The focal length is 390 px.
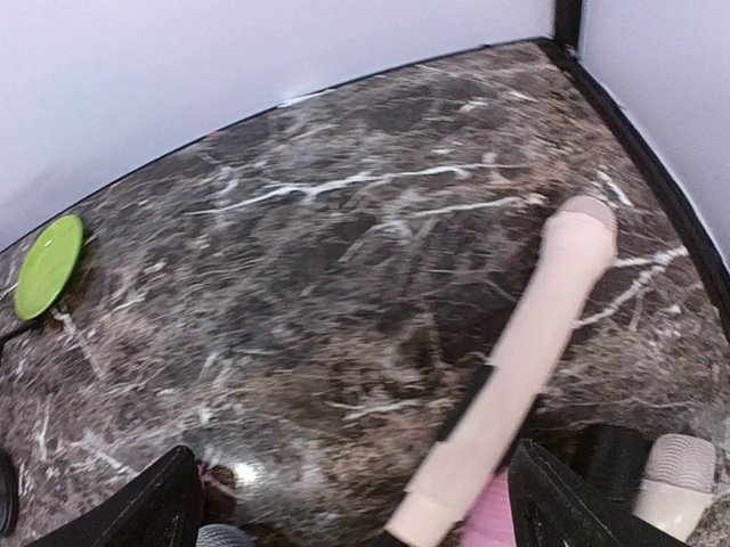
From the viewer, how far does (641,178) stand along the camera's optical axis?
25.8cm

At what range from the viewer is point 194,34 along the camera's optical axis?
345 millimetres

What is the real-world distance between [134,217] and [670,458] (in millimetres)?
525

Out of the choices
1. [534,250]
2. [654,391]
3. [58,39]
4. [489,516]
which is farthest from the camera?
[58,39]

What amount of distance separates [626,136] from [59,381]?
24.88 inches

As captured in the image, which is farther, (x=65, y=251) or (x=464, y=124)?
(x=65, y=251)

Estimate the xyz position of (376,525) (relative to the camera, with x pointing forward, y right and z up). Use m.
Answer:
(0.207, 0.014, -0.155)

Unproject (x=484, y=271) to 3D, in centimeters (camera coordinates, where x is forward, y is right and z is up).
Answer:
(26.4, 9.1, 0.2)

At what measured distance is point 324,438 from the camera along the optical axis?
24.2cm

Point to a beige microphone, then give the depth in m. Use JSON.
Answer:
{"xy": [535, 354], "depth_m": 0.179}

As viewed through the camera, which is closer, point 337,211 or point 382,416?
point 382,416

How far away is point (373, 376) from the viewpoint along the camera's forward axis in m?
0.25

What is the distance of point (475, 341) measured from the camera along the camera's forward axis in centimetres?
24.4

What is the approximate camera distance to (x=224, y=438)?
259mm

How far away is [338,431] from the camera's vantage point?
242 millimetres

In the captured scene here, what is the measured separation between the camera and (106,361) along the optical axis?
0.32 metres

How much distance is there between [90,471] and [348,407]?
0.26 metres

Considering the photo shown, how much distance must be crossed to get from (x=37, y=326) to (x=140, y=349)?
0.22 meters
